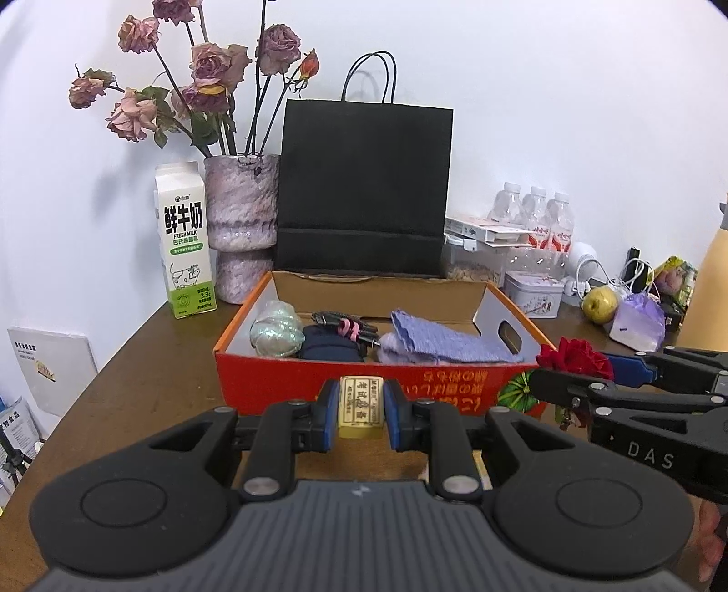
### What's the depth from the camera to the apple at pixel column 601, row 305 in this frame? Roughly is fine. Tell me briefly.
Somewhere near 509 mm.

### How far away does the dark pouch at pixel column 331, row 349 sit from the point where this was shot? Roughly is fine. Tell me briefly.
369 mm, roughly.

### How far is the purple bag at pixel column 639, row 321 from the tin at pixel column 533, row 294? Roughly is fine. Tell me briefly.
roughly 208 mm

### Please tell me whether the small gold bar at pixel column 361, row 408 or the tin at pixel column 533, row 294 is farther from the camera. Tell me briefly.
It would be the tin.

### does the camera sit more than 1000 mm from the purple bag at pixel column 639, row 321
nope

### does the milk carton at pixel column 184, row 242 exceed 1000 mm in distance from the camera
nope

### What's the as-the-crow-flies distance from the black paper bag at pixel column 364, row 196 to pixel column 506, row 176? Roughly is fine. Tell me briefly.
approx 309 mm

